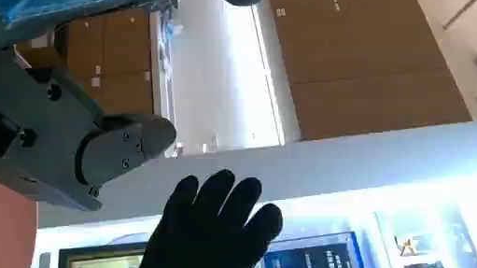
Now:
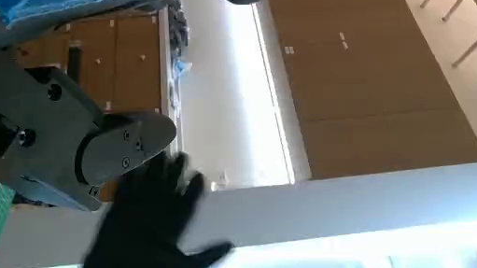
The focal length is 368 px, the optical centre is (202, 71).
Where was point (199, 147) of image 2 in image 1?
[190, 109]
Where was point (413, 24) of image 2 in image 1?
out of view
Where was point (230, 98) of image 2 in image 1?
[221, 61]
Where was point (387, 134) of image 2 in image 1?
[376, 96]
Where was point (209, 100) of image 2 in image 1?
[200, 63]
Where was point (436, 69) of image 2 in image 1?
[427, 31]
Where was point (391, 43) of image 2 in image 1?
[383, 5]
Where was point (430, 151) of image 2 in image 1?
[417, 112]
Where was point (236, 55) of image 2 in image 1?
[227, 17]
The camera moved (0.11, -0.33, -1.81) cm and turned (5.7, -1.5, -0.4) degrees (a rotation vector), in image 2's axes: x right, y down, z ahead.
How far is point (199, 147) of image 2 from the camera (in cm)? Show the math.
Match in image 1: (190, 109)
Lens distortion: small
Without the rotation = (190, 109) rotated by (-5.7, 1.5, 0.4) degrees = (199, 146)
Disparity in y = 146 - 147 = -1 px, too small to triangulate
Estimated depth ~ 217.3 cm
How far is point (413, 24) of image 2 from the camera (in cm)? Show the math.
Match in image 1: out of view, so can't triangulate
Estimated depth ~ 209.9 cm
